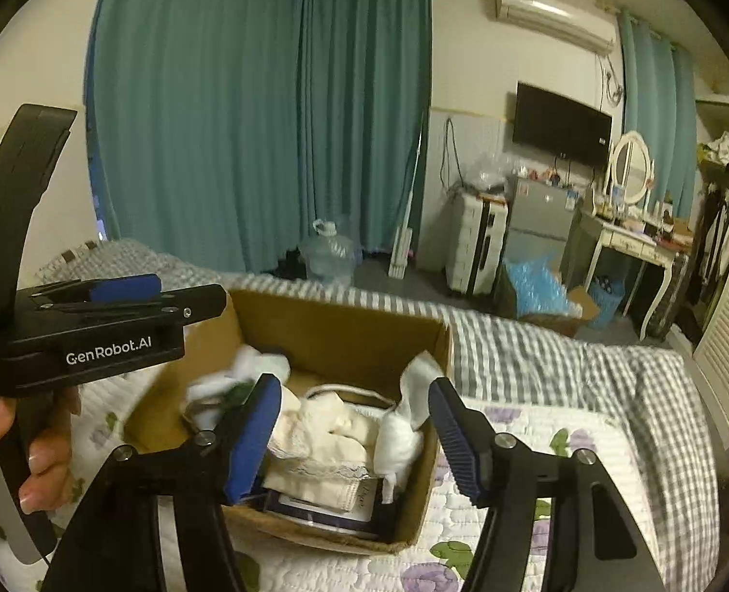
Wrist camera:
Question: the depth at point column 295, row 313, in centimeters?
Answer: 28.2 cm, roughly.

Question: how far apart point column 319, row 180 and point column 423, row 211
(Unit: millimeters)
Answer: I'd say 801 mm.

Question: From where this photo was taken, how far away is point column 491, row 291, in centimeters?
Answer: Somewhere near 170.6 cm.

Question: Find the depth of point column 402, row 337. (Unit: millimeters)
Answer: It's 268 mm away.

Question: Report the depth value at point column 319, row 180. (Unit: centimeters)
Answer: I'd say 209.6 cm.

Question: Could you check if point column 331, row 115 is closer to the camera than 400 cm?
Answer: Yep.

